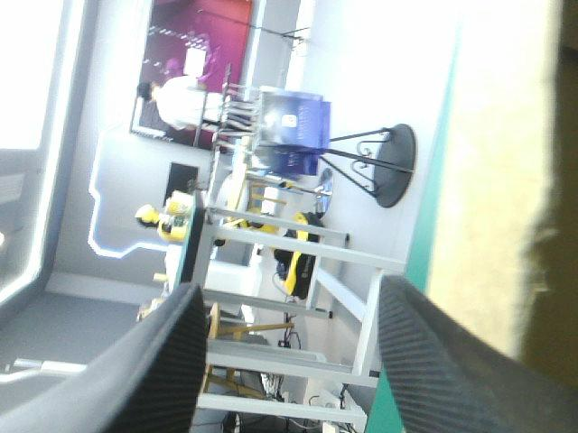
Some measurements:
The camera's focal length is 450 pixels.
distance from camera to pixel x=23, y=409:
6.6 centimeters
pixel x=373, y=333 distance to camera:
175.3 centimeters
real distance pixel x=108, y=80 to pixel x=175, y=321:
495.3 centimeters
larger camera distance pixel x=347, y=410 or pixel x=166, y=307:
Pixel x=347, y=410
